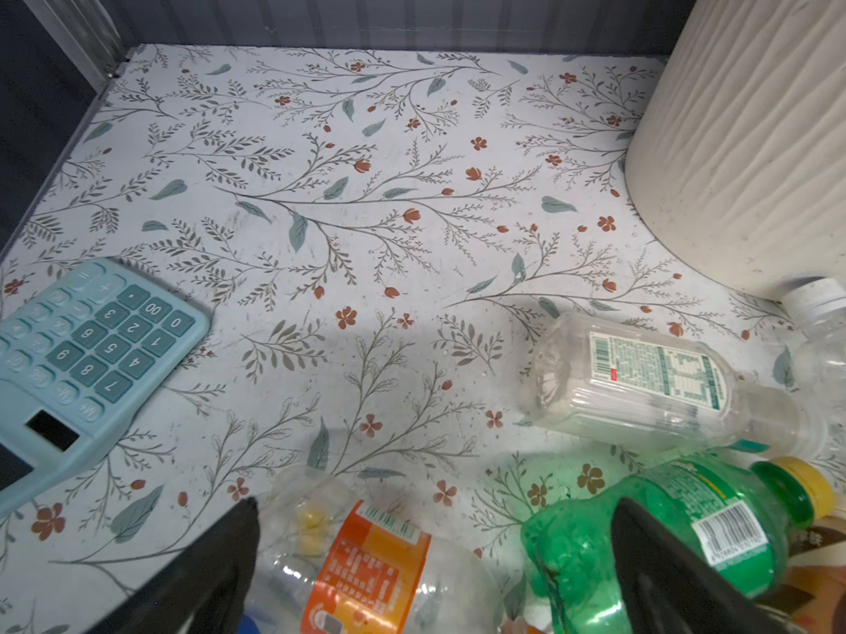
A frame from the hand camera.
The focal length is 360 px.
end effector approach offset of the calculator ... 0.116 m
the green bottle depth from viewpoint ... 0.165 m
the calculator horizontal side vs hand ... left
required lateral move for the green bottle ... right
